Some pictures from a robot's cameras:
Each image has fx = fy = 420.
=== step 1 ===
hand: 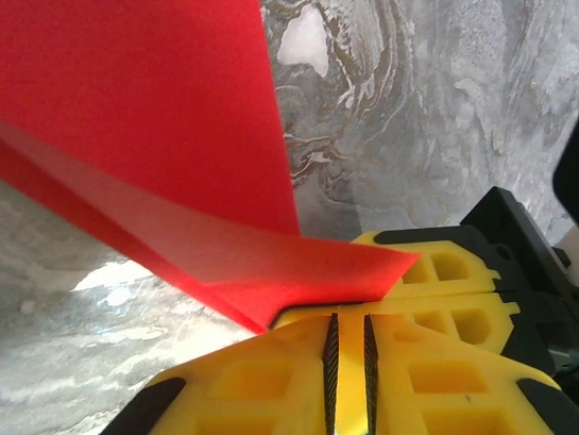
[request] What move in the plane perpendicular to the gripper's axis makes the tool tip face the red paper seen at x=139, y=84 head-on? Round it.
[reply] left by 0.04 m, up by 0.05 m
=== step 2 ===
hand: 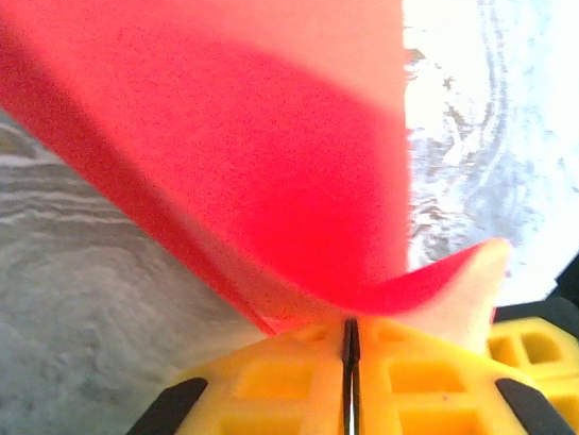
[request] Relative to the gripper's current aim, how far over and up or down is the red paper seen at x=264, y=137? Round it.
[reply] left by 0.02 m, up by 0.05 m
